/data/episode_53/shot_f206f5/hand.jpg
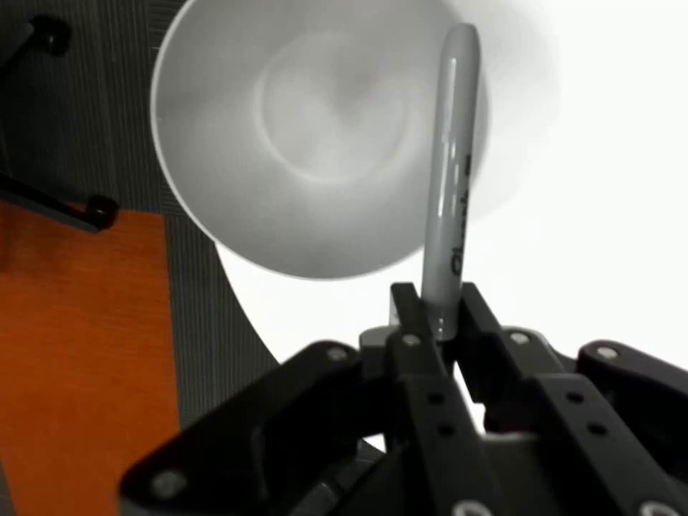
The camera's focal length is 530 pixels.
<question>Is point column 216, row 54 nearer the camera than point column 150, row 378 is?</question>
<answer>yep</answer>
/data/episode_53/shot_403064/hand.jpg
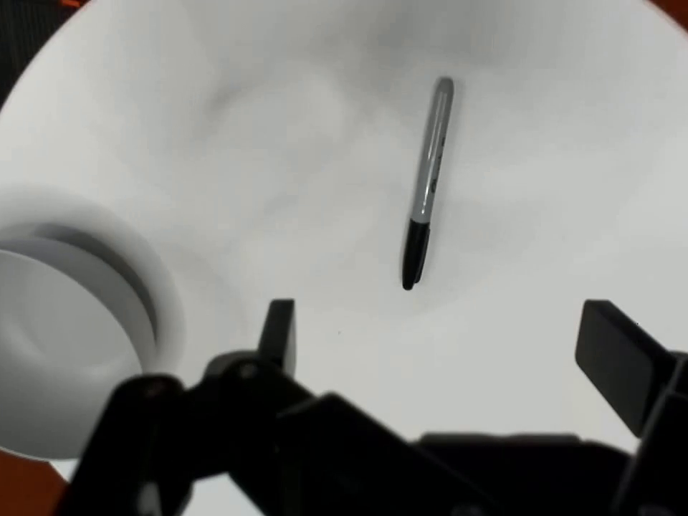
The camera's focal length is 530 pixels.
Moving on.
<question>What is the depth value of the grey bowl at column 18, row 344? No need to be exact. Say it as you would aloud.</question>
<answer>sixteen inches</answer>
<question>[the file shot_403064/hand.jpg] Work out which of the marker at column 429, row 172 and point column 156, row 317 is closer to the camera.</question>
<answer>the marker at column 429, row 172</answer>
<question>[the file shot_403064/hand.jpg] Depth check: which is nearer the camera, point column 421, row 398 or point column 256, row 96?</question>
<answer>point column 256, row 96</answer>
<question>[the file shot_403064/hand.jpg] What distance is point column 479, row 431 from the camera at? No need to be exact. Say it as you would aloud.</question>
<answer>sixteen inches</answer>
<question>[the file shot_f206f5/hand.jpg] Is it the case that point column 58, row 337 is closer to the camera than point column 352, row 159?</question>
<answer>nope</answer>
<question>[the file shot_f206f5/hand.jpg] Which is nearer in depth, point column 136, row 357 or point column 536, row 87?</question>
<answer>point column 536, row 87</answer>
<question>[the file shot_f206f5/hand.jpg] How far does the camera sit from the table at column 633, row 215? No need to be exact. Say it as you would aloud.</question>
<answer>thirteen inches</answer>
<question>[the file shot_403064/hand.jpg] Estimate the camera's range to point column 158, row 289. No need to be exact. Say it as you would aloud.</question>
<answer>fifteen inches</answer>
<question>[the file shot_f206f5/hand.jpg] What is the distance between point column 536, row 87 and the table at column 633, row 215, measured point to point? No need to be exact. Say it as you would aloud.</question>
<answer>four inches</answer>
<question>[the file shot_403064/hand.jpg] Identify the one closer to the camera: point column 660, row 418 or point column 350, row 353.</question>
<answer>point column 660, row 418</answer>
